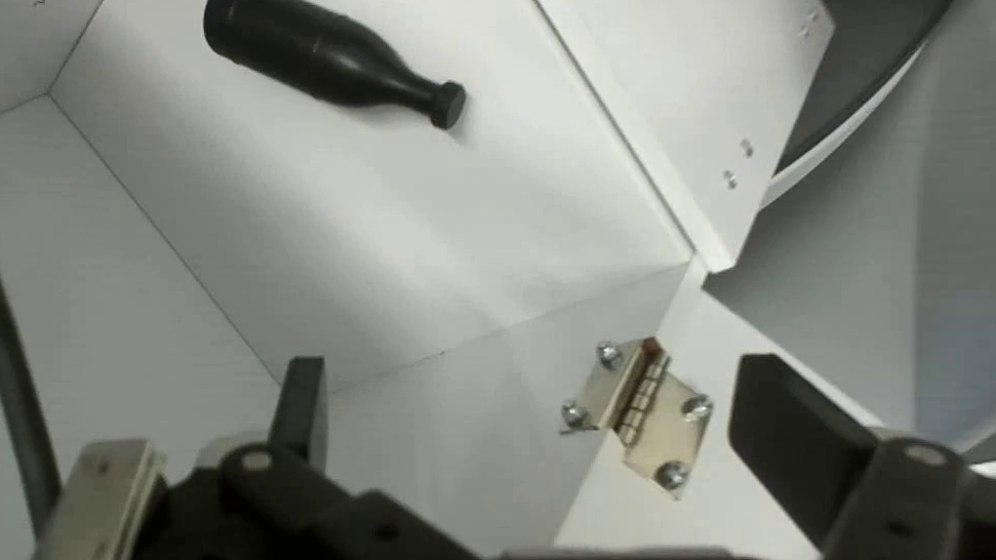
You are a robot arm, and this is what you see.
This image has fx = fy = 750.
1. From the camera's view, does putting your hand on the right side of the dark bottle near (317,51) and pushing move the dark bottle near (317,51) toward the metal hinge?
no
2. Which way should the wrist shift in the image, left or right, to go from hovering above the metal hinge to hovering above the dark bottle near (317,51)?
left
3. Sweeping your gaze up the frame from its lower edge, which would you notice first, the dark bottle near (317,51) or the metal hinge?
the metal hinge
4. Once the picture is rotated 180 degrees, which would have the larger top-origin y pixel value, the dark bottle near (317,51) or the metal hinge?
the dark bottle
